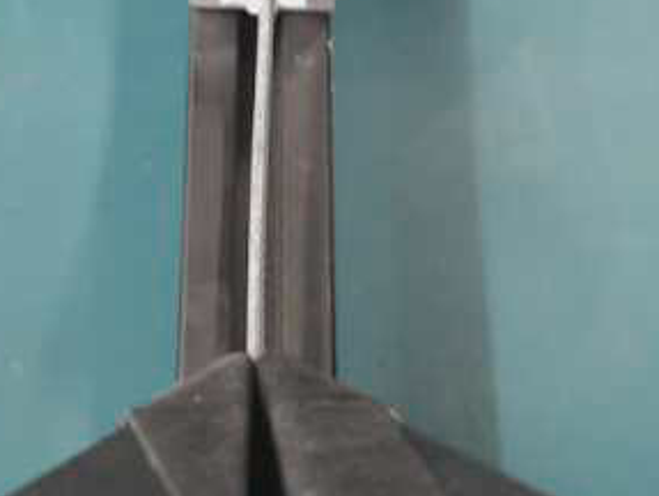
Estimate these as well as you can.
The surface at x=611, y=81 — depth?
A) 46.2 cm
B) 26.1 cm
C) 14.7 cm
B) 26.1 cm
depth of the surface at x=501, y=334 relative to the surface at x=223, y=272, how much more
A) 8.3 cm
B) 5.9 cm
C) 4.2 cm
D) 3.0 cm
C) 4.2 cm
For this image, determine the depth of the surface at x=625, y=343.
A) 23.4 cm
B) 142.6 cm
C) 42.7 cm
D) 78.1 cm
A) 23.4 cm
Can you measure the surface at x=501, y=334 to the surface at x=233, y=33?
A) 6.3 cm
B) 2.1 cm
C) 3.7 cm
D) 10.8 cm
A) 6.3 cm
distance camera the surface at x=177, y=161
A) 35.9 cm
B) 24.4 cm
B) 24.4 cm
